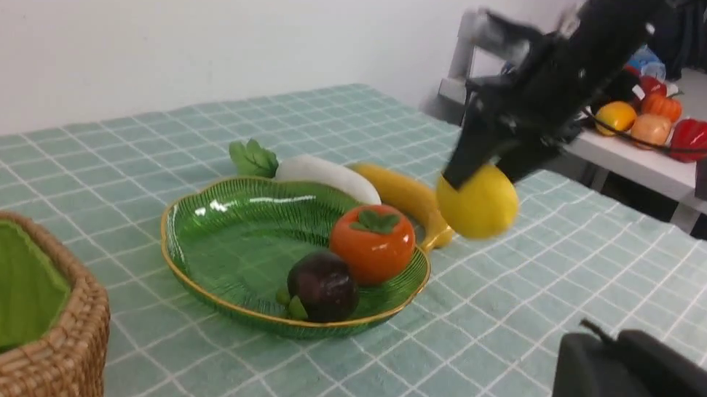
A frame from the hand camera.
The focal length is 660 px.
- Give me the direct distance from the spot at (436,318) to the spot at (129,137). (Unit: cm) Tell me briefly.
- Straight line: 44.8 cm.
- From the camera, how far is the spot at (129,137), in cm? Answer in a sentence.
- That's 80.7 cm.
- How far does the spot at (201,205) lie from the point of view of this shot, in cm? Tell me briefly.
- Approximately 64.0 cm.
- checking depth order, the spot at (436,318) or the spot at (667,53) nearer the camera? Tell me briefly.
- Going with the spot at (436,318).
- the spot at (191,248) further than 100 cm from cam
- No.
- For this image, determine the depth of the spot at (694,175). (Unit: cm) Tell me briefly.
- 109.9 cm, roughly.
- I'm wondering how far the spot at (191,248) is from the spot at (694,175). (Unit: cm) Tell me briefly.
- Roughly 86.8 cm in a straight line.
